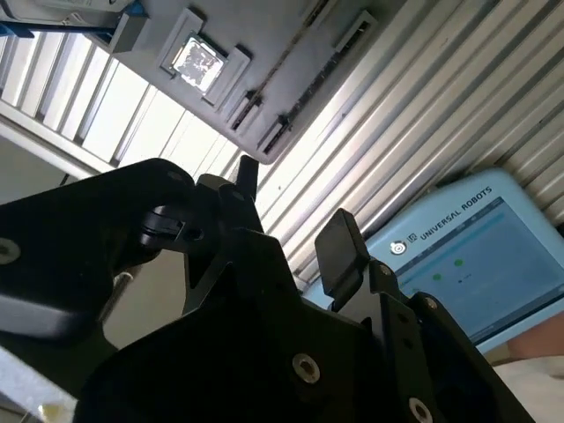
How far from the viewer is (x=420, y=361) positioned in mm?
77

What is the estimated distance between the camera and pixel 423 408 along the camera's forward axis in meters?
0.07

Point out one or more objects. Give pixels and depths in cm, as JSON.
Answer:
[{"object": "grey tray", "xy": [264, 53], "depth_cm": 30.0}]

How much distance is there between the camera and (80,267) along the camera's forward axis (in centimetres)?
6.7

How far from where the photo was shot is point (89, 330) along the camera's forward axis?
0.06m

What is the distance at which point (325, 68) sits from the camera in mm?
304

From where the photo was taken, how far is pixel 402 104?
0.33m

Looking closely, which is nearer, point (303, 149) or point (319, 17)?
point (319, 17)

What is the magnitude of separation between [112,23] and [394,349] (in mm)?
305

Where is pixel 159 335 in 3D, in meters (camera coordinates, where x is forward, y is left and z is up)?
(0.066, 0.023, -0.024)

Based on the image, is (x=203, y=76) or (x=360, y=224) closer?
(x=203, y=76)

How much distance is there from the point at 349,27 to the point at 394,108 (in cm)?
8.5

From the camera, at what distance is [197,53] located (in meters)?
0.29

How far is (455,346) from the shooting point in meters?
0.10

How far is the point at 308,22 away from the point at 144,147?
7.76 inches

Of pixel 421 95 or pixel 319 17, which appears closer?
pixel 319 17

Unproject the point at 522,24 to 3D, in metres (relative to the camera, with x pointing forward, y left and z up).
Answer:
(0.292, -0.204, 0.158)

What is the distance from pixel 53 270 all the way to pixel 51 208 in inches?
0.72
